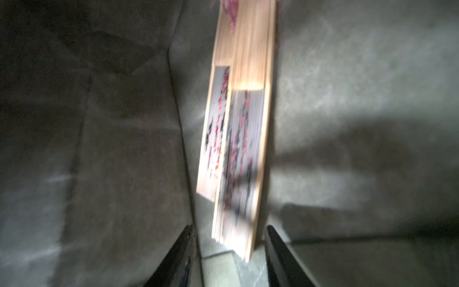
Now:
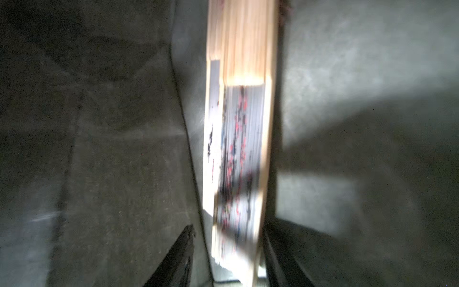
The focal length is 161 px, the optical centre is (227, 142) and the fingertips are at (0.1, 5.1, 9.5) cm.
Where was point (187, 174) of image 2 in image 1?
[181, 163]
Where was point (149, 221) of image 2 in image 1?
[147, 198]
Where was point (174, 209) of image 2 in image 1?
[170, 191]
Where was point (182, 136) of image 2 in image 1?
[177, 130]
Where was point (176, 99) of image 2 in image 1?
[172, 97]
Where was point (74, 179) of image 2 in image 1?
[85, 150]
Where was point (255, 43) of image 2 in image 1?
[258, 60]
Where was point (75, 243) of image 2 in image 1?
[85, 204]
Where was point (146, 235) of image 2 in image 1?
[145, 210]
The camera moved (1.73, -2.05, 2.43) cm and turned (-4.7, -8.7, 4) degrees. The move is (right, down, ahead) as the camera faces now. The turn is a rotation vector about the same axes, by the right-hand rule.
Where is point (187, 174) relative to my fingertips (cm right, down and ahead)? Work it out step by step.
Same point in image 1: (181, 163)
Lens distortion: small
With the camera's turn undone = (181, 163) rotated by (4.7, 8.7, -4) degrees = (208, 151)
Disparity in y = 151 - 174 = -23 px
Pixels from centre = 151 - 142 = 9 px
Depth = (focal length × move down - pixels from centre × move ahead) / disparity = (161 × (-2.05) - 9 × 2.43) / (-23) = (-330.05 - 21.87) / (-23) = -351.92 / (-23) = 15.3 cm
Right of the camera = (x - centre x) × depth / focal length = (187 - 227) × 15.3 / 161 = -3.8 cm
Down from the camera = (y - centre y) × depth / focal length = (174 - 142) × 15.3 / 161 = 3.0 cm
From the fingertips = (right, down, depth) - fingertips = (-3.8, 3.0, 15.3) - (0.1, 5.1, 9.5) = (-3.9, -2.1, 5.8) cm
Between the fingers? no
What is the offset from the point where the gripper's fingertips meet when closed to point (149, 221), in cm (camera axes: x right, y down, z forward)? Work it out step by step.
Same point in image 1: (147, 198)
Lens distortion: small
With the camera's turn undone = (147, 198) rotated by (4.7, 8.7, -4) degrees = (180, 185)
Disparity in y = 185 - 221 = -36 px
Pixels from centre = 185 - 142 = 43 px
Depth = (focal length × move down - pixels from centre × move ahead) / disparity = (161 × (-2.05) - 43 × 2.43) / (-36) = (-330.05 - 104.49) / (-36) = -434.54 / (-36) = 12.1 cm
Right of the camera ≈ -5.9 cm
Down from the camera ≈ 5.6 cm
From the fingertips = (right, down, depth) - fingertips = (-5.9, 5.6, 12.1) - (0.1, 5.1, 9.5) = (-6.0, 0.5, 2.6) cm
Between the fingers? no
